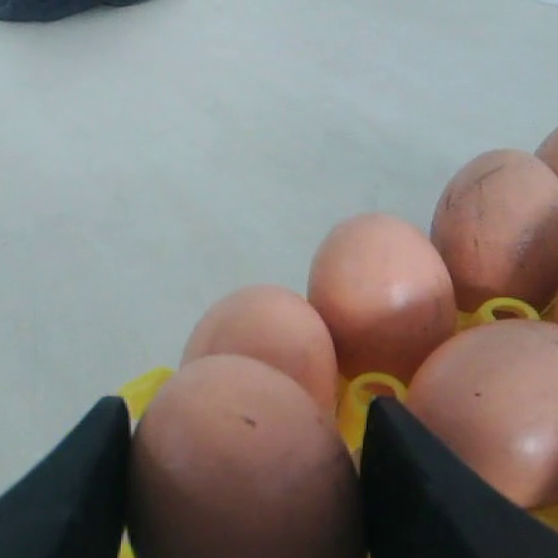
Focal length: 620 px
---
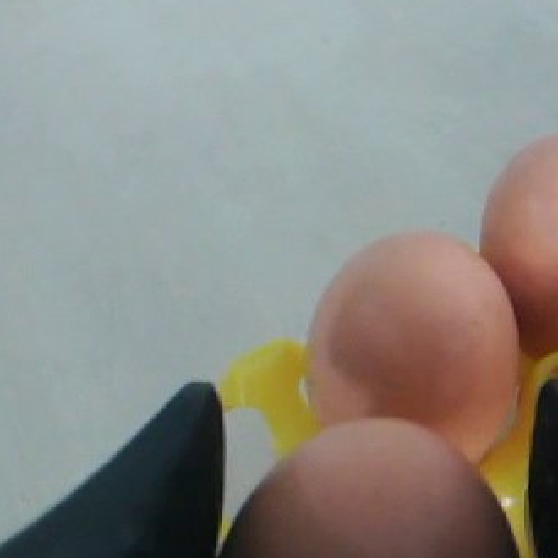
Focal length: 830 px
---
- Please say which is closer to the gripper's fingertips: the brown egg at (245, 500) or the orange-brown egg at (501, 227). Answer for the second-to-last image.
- the brown egg
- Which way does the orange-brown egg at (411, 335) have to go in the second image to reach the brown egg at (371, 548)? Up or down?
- down
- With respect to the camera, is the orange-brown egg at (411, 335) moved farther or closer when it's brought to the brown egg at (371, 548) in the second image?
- closer
